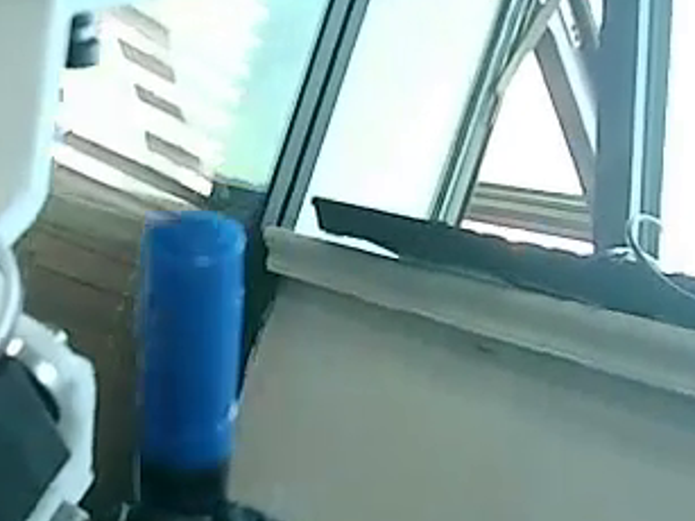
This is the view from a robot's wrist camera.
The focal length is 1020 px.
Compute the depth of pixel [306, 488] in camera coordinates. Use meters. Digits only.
0.729

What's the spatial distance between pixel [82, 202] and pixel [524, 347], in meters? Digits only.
0.353

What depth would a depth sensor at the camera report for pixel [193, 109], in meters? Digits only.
0.805

